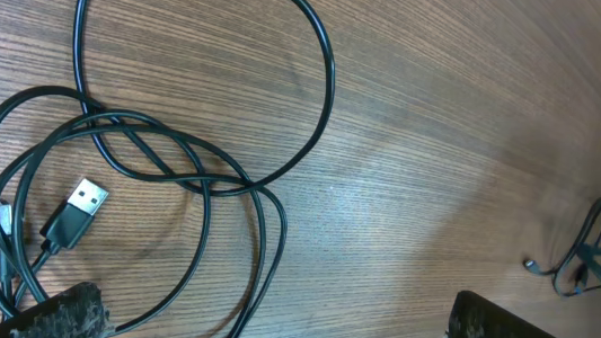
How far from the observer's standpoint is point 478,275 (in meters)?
0.37

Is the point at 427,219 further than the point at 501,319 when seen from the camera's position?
Yes

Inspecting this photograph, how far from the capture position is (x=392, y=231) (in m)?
0.29

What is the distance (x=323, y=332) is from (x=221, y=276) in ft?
0.33

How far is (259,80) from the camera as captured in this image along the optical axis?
7.88 inches

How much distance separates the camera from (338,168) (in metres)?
0.24

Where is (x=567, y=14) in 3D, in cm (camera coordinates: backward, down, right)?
(-38.5, -15.7, 27.1)

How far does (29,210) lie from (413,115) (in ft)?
0.80

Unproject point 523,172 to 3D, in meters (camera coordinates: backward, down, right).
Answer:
(-0.391, 0.004, 0.233)

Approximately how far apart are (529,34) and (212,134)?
32.2 centimetres

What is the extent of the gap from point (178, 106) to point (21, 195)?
7.6 centimetres

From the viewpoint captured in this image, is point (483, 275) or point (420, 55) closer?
point (420, 55)

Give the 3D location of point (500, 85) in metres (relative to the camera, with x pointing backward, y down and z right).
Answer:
(-0.337, -0.075, 0.178)

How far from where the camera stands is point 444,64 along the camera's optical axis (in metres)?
0.29

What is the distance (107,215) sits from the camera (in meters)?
0.17

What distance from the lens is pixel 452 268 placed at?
34.4 centimetres

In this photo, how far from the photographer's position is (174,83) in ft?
0.57

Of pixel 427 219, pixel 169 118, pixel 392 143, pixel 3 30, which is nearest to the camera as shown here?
pixel 3 30

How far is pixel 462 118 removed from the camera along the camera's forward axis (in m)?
0.31

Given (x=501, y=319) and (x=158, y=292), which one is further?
(x=158, y=292)

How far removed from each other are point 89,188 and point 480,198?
0.33 m

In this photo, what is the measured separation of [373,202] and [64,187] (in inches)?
7.63

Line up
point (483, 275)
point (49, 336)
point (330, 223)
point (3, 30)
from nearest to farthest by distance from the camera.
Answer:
point (49, 336)
point (3, 30)
point (330, 223)
point (483, 275)
